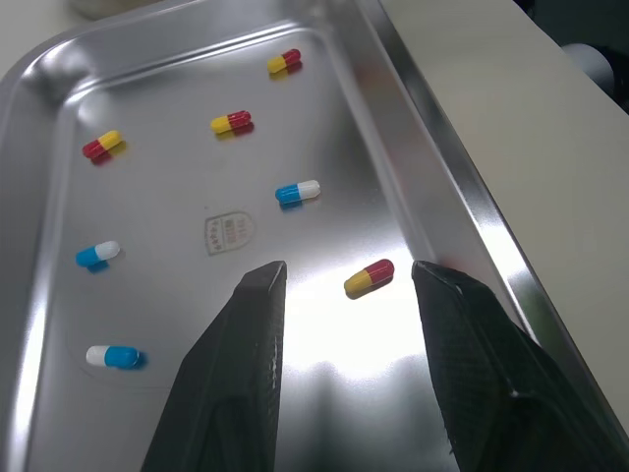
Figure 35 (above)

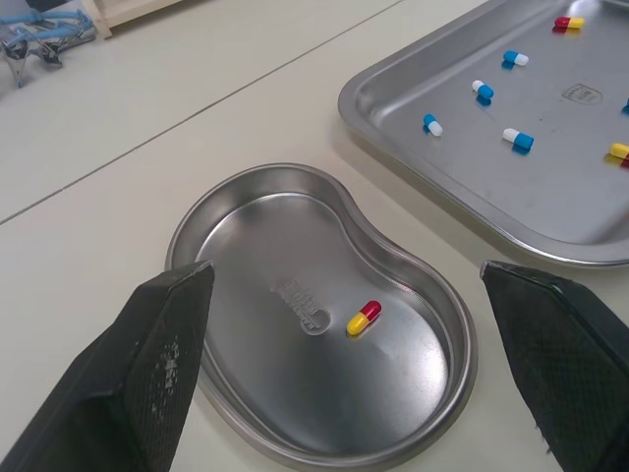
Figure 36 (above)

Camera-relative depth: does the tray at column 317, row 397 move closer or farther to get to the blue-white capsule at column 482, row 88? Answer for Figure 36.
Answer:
farther
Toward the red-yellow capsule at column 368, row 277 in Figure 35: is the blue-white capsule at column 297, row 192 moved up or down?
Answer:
down
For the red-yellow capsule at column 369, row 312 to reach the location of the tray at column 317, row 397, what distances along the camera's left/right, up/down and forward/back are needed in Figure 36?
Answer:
2.5 centimeters left, then 3.6 centimeters down, then 1.4 centimeters back
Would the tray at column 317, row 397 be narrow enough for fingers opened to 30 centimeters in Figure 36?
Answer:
yep
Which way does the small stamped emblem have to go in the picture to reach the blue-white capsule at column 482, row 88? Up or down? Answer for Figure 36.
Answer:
up
